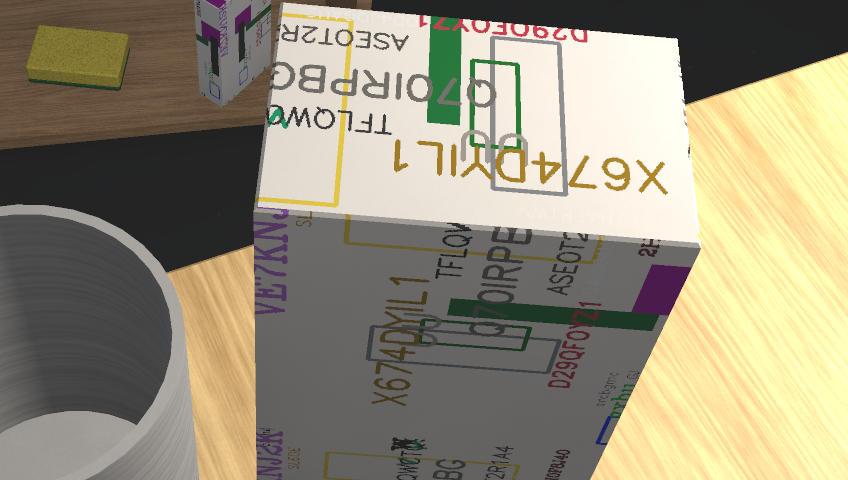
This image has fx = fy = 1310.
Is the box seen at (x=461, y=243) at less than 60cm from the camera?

yes

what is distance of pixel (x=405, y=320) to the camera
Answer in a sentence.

That's 30.7cm.

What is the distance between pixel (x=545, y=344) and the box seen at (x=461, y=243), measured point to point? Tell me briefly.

4.6cm

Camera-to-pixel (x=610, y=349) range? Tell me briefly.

31.5cm, roughly.

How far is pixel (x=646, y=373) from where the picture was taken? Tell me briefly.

Maybe 44.6cm.

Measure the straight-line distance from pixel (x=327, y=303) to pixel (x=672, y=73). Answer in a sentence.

They're about 9.7cm apart.

